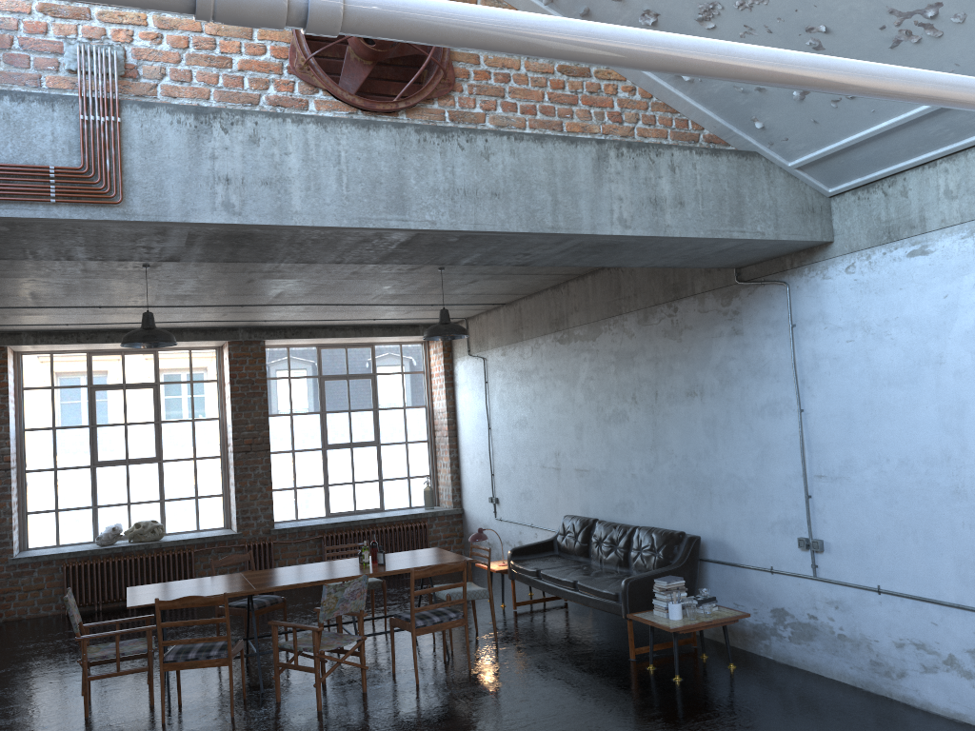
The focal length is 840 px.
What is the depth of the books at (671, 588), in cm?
733.5
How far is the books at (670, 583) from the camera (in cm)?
734.3
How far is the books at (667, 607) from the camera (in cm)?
731.4
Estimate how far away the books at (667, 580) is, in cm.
735.1
